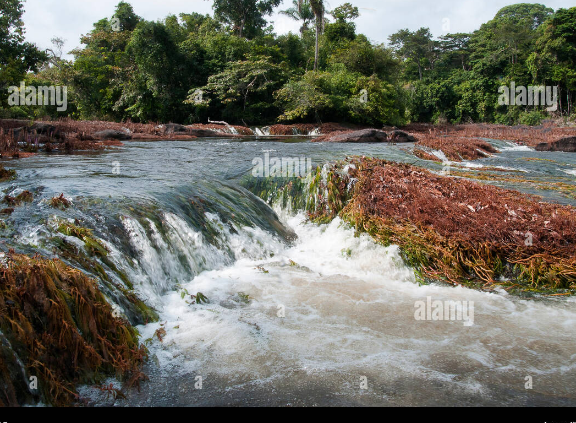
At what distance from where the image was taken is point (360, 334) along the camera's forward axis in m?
4.18

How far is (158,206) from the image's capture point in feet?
20.0

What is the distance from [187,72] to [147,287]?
31663 mm

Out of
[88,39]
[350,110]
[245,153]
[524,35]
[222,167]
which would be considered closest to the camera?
[222,167]

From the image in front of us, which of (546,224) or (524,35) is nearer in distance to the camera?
(546,224)

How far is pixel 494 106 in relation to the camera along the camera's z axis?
161 ft

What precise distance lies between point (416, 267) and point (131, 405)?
422 cm

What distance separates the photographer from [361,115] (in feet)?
106

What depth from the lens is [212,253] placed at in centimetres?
602

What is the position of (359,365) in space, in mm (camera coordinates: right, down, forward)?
(627, 1347, 3610)

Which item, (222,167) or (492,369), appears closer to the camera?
(492,369)

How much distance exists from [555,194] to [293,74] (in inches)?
1156

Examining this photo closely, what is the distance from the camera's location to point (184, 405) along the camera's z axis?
3054 mm

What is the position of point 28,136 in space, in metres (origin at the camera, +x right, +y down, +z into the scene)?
(-9.27, -2.69, 14.13)

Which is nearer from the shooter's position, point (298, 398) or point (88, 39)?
point (298, 398)

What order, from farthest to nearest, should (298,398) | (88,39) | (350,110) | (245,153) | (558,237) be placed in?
(88,39) → (350,110) → (245,153) → (558,237) → (298,398)

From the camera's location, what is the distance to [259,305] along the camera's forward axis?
15.6ft

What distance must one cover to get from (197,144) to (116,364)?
15.4 meters

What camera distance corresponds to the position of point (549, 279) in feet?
17.2

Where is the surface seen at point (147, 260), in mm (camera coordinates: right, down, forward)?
(-1769, 614, 5051)

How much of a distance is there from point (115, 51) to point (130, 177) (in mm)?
36602

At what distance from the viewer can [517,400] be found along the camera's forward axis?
3187 mm
